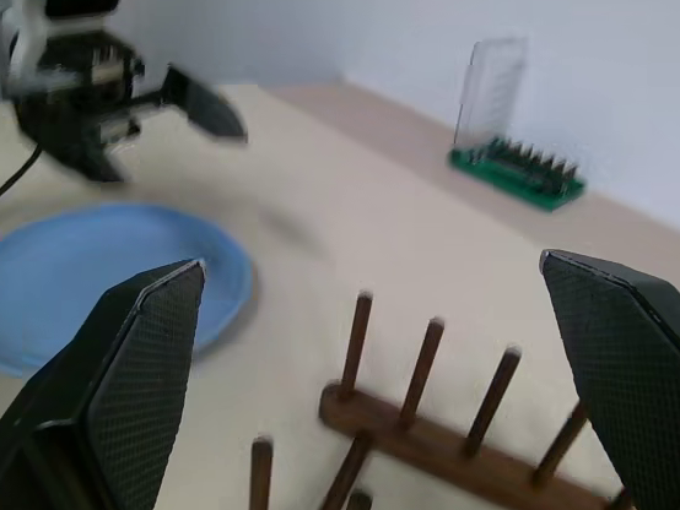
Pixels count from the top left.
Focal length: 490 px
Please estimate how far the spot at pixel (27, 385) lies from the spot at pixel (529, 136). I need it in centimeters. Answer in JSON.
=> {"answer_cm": 72.3}
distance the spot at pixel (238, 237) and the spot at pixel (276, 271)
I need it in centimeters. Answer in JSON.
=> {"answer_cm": 5.8}
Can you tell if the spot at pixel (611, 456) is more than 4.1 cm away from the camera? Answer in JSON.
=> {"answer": true}
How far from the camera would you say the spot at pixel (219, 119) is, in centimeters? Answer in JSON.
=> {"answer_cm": 31.2}
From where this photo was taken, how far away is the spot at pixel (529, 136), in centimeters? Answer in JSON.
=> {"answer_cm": 68.6}
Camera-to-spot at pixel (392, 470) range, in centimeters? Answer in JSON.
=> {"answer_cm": 26.6}
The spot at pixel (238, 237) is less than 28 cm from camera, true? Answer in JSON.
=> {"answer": false}
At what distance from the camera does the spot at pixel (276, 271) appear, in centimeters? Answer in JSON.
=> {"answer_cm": 39.4}
